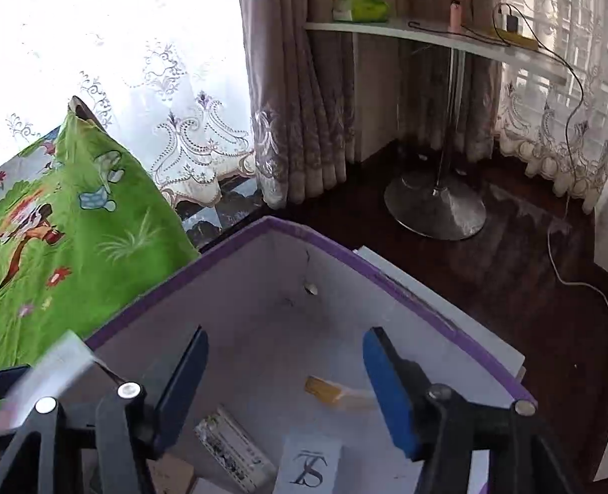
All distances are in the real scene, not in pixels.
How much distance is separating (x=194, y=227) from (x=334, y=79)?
691 millimetres

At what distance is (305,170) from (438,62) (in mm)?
776

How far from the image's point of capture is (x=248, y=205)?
3.649 feet

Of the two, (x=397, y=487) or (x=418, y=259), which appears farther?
(x=418, y=259)

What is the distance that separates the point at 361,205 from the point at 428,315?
42.31 inches

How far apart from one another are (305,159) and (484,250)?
0.759 metres

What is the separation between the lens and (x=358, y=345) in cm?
27.0

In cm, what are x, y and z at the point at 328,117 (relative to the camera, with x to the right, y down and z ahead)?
(8.7, -43.9, 98.2)

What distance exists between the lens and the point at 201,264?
0.227 m

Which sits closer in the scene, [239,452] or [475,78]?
[239,452]

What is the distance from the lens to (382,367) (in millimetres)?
92

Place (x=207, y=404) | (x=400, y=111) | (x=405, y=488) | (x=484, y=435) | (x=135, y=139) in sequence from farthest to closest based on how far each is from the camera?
(x=400, y=111), (x=135, y=139), (x=207, y=404), (x=405, y=488), (x=484, y=435)

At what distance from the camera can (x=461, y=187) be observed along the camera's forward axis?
1.215m

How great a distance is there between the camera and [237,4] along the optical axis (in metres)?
0.688

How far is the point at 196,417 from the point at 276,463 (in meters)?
0.086

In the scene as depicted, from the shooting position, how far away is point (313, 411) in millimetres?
245

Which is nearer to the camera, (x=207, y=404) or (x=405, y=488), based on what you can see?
(x=405, y=488)

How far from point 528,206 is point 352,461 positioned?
1.525 meters

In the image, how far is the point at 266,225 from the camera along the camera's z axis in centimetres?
25.3

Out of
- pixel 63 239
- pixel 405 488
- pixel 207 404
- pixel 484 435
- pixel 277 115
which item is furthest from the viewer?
pixel 277 115

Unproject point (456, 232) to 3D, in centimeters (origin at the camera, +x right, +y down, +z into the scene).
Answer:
(57.4, -5.3, 105.9)

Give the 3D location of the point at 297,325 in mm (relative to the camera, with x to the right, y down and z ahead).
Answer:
(-6, 79, 308)

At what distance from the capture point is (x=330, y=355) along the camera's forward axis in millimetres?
282
